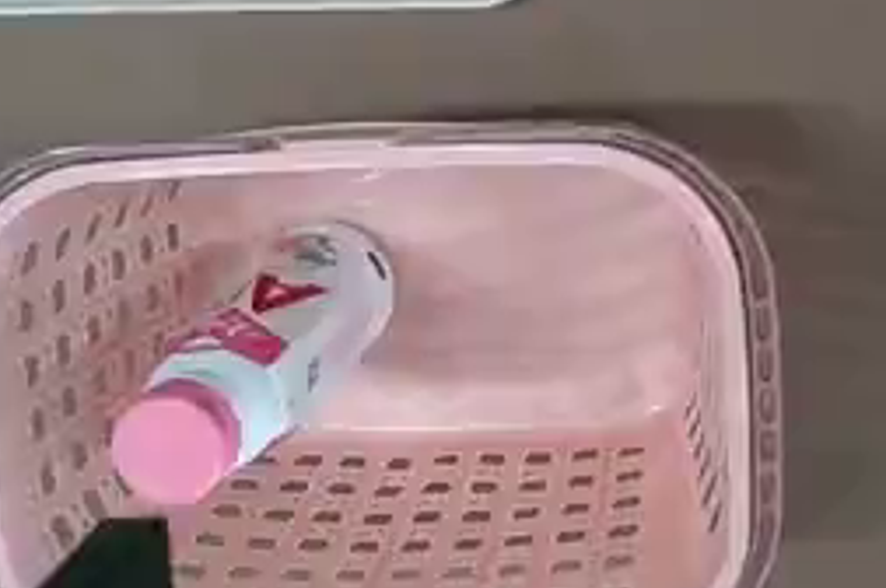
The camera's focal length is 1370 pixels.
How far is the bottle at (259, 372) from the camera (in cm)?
50.9
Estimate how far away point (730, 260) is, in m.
0.465
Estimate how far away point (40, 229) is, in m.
0.506
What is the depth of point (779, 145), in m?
0.636
